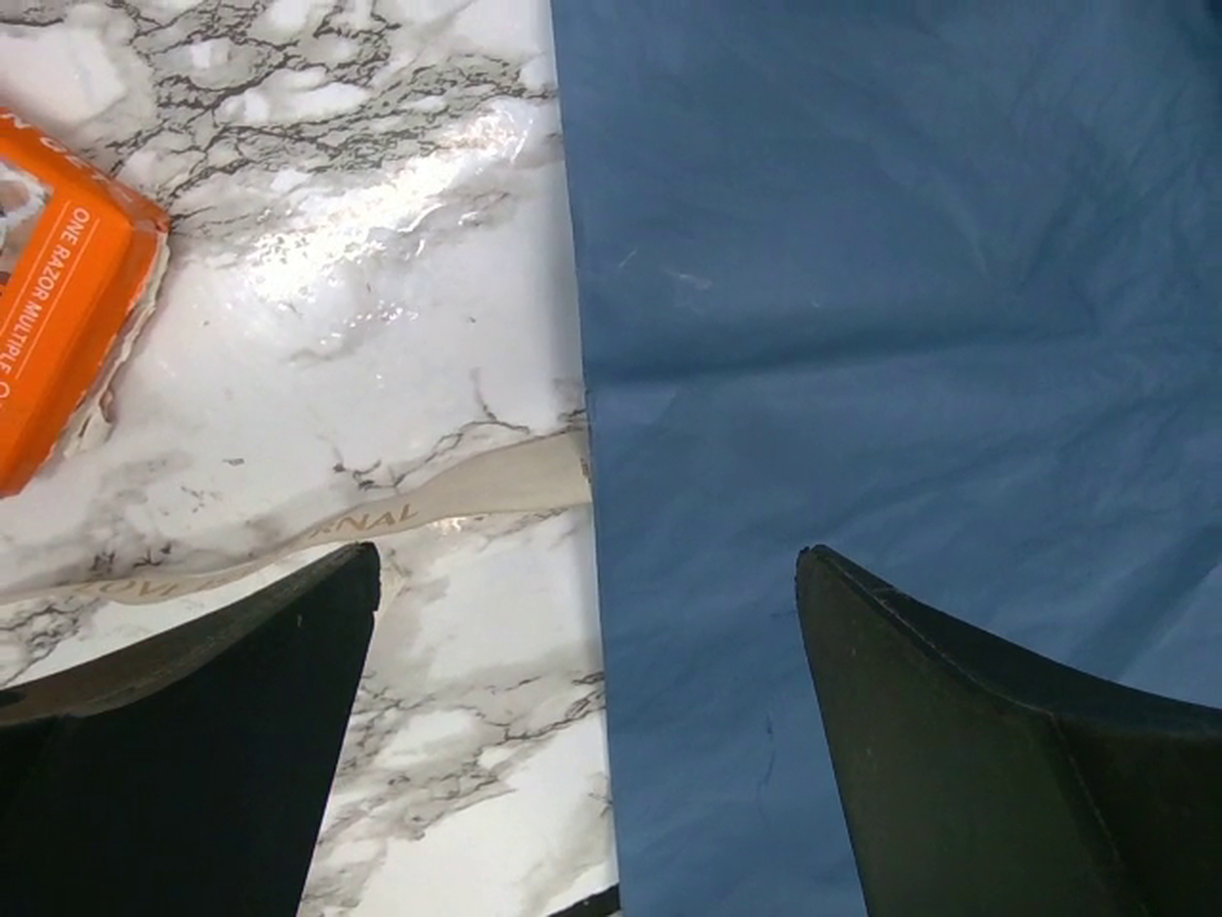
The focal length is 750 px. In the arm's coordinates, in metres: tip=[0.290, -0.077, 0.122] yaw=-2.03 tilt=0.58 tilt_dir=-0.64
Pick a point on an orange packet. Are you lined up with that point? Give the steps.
Orange packet: pixel (83, 239)
Going straight down, the gripper lands at: (561, 427)
Gap right in the picture ≈ -0.124 m
Gap up in the picture ≈ 0.062 m
Picture right, in the arm's axes = (cos(yaw), sin(yaw)) = (cos(-2.03), sin(-2.03)) = (-0.443, -0.896)
Picture up, in the arm's axes = (-sin(yaw), cos(yaw)) = (0.896, -0.443)
Move = gap right × picture right + gap up × picture up = -0.124 × (-0.443, -0.896) + 0.062 × (0.896, -0.443) = (0.110, 0.084) m
Target = tip + move = (0.290, -0.077) + (0.110, 0.084) = (0.400, 0.007) m
Length of the move = √(0.110² + 0.084²) = 0.138 m
Lined up (within 0.02 m)? 0.138 ≥ 0.02, so no
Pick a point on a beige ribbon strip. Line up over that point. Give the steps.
Beige ribbon strip: pixel (537, 476)
Going straight down, the gripper lands at: (561, 427)
Gap right in the picture ≈ -0.009 m
Gap up in the picture ≈ -0.017 m
Picture right, in the arm's axes = (cos(yaw), sin(yaw)) = (cos(-2.03), sin(-2.03)) = (-0.443, -0.896)
Picture up, in the arm's axes = (-sin(yaw), cos(yaw)) = (0.896, -0.443)
Move = gap right × picture right + gap up × picture up = -0.009 × (-0.443, -0.896) + (-0.017) × (0.896, -0.443) = (-0.011, 0.016) m
Target = tip + move = (0.290, -0.077) + (-0.011, 0.016) = (0.279, -0.061) m
Length of the move = √((-0.011)² + 0.016²) = 0.019 m
Lined up before moving (within 0.02 m)? 0.019 < 0.02, so yes
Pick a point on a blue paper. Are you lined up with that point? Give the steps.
Blue paper: pixel (902, 239)
Going straight down, the gripper lands at: (561, 427)
Gap right in the picture ≈ 0.111 m
Gap up in the picture ≈ 0.059 m
Picture right, in the arm's axes = (cos(yaw), sin(yaw)) = (cos(-2.03), sin(-2.03)) = (-0.443, -0.896)
Picture up, in the arm's axes = (-sin(yaw), cos(yaw)) = (0.896, -0.443)
Move = gap right × picture right + gap up × picture up = 0.111 × (-0.443, -0.896) + 0.059 × (0.896, -0.443) = (0.004, -0.126) m
Target = tip + move = (0.290, -0.077) + (0.004, -0.126) = (0.294, -0.203) m
Length of the move = √(0.004² + (-0.126)²) = 0.126 m
Lined up (within 0.02 m)? 0.126 ≥ 0.02, so no
